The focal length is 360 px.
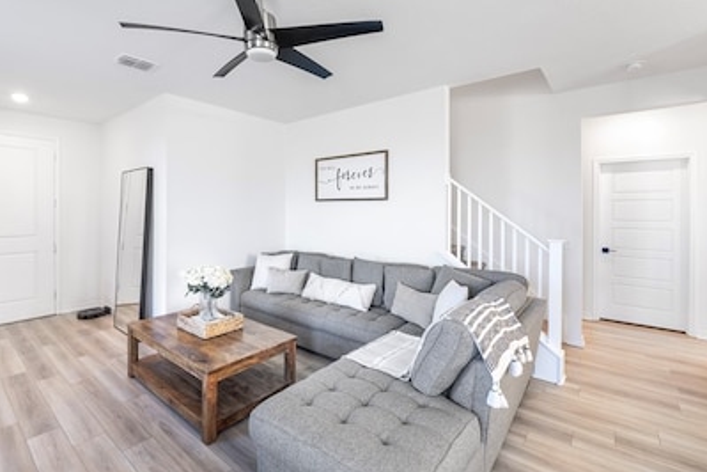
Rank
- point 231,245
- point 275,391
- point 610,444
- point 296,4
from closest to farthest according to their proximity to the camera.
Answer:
point 296,4 → point 610,444 → point 275,391 → point 231,245

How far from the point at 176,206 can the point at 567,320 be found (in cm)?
409

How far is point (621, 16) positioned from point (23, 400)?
4645 mm

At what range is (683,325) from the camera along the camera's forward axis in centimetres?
410

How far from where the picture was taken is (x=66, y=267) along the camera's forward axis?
4484 mm

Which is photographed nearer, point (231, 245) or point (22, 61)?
point (22, 61)

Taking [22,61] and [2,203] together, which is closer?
[22,61]

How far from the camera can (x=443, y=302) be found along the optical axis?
2.81 metres

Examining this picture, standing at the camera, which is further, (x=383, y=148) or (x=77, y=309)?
(x=77, y=309)

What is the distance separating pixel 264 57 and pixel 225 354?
1.82 meters

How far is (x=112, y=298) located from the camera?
4.52 meters

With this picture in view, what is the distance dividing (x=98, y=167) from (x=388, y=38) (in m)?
4.34

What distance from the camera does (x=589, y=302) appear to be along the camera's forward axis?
14.9 ft

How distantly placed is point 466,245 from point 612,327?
198cm

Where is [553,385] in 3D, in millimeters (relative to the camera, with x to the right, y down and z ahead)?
(1499, 1096, 2934)

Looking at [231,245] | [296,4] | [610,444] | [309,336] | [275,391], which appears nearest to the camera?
[296,4]

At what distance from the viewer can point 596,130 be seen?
4275 millimetres

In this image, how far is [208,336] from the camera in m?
2.64

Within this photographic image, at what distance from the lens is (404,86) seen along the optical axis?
3348mm

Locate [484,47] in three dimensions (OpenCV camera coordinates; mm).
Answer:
(934, -1373, 2529)

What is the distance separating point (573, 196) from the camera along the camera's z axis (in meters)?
3.74

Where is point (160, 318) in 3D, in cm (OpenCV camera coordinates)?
(-163, 66, 307)

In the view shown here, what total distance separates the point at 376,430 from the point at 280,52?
1.94 meters
